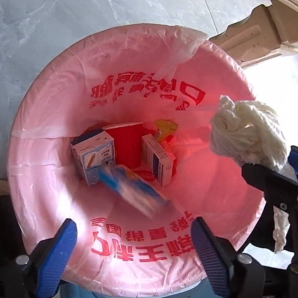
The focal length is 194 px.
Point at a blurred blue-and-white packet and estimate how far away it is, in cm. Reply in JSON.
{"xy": [135, 193], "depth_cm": 32.8}
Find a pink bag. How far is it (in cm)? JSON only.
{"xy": [34, 146], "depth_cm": 14.8}
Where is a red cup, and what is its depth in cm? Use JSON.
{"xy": [127, 146], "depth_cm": 35.4}
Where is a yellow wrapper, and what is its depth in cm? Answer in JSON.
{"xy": [165, 127], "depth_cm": 33.2}
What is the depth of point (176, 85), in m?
0.22
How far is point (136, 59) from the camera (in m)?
0.17
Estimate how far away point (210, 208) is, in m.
0.24
